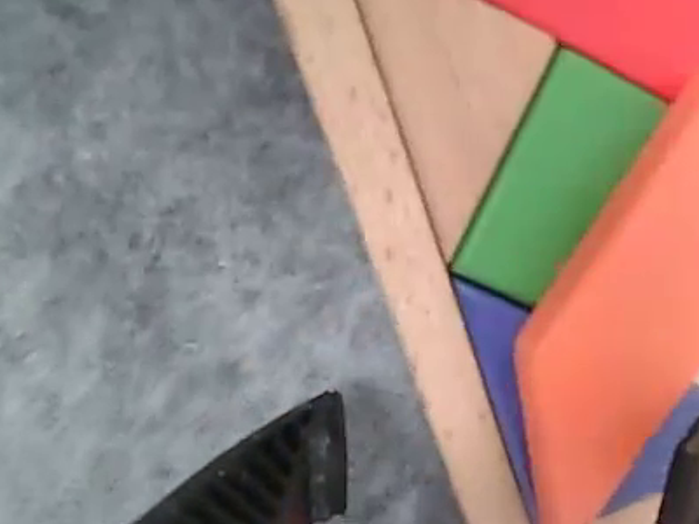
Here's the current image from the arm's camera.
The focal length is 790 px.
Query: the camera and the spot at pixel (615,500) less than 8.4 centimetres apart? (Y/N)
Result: N.
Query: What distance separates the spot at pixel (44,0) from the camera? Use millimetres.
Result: The spot at pixel (44,0) sits about 114 millimetres away.
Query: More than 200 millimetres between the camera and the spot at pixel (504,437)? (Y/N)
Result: N.
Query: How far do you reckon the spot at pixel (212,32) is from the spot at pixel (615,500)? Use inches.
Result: About 4.3 inches, straight-line.
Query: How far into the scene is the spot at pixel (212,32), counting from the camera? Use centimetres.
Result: That's 11.9 centimetres.
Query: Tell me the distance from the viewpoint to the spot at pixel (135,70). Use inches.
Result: Maybe 4.7 inches.
